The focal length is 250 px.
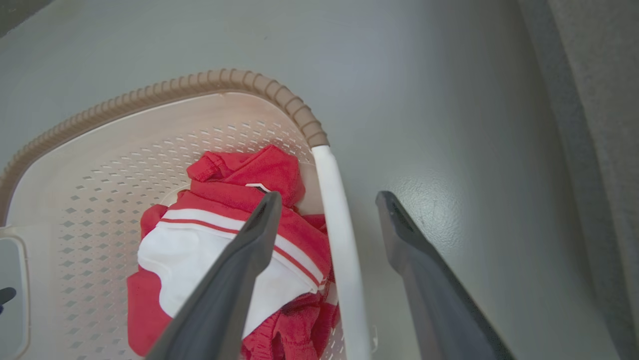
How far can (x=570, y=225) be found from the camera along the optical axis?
0.620 feet

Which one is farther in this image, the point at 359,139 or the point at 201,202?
the point at 359,139

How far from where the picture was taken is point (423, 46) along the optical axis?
236 mm

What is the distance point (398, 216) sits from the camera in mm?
92

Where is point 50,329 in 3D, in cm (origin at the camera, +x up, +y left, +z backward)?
(-12.3, 21.9, -18.5)

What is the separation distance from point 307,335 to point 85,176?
0.231 m

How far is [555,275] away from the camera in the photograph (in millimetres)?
190

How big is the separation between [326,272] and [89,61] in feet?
1.670

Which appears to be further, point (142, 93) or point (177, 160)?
point (177, 160)

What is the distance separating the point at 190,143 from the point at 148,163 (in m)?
0.053

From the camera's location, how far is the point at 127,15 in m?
0.365

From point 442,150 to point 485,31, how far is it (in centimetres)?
11.8

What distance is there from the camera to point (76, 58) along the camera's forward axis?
0.396 m

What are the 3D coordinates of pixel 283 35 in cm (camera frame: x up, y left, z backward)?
(16.7, 4.0, -28.2)

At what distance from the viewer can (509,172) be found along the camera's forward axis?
8.11 inches

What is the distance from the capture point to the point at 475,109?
218 mm

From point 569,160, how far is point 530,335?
145 millimetres

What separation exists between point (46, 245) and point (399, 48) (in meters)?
0.366

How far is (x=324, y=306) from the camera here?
188 millimetres

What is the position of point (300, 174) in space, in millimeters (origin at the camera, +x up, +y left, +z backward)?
(4, 16, -209)
